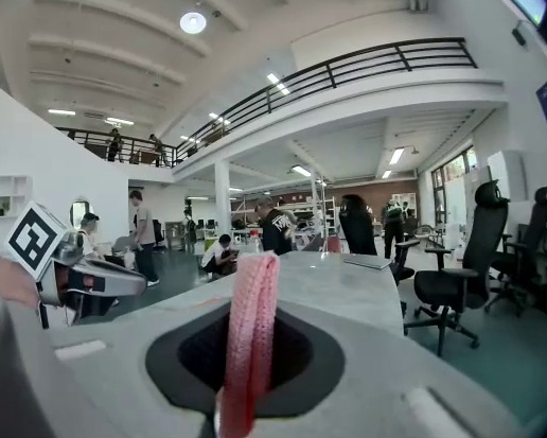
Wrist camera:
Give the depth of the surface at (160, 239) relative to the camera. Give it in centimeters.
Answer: 484.8
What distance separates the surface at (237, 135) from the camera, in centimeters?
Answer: 300.9
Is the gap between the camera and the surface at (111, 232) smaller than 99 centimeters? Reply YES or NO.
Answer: NO.
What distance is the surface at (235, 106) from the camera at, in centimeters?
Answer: 329.3
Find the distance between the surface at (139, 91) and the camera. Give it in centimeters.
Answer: 363.2
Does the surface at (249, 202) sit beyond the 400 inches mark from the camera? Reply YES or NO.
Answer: NO.
